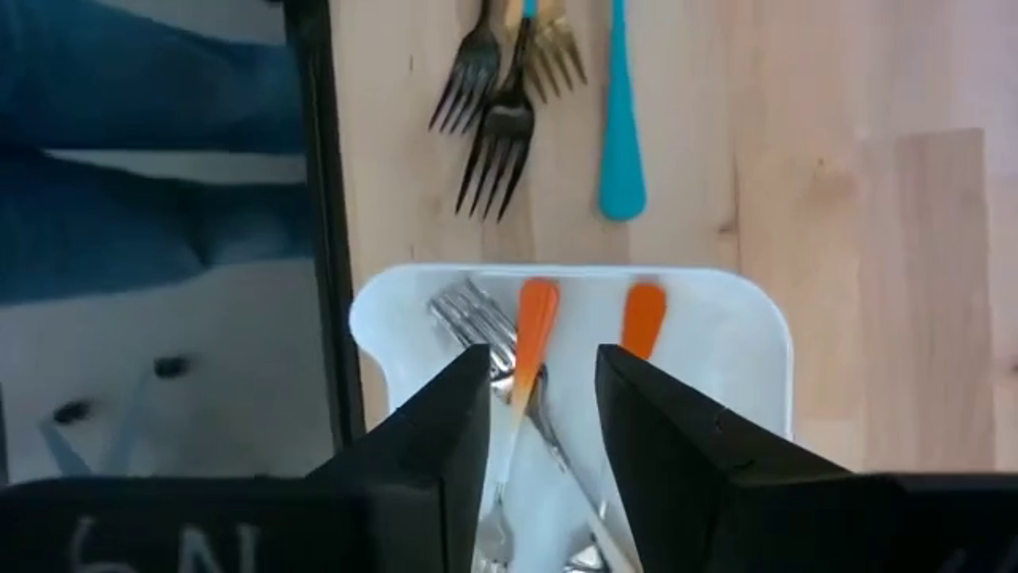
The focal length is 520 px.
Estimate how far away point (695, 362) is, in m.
0.226
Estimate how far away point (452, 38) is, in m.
0.246
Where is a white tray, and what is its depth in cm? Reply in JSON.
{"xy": [722, 349], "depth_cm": 22.4}
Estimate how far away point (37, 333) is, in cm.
140.8
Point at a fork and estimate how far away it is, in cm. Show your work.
Position in the image: (471, 80)
Opposite edges: (454, 62), (496, 79)
Size in the image = √((496 − 454)² + (79 − 62)²) = 45 px
Physical size ≈ 2.2 cm
Distance from the camera = focal length × physical size ÷ size in the image = 520 × 2.2 ÷ 45 = 25.4 cm
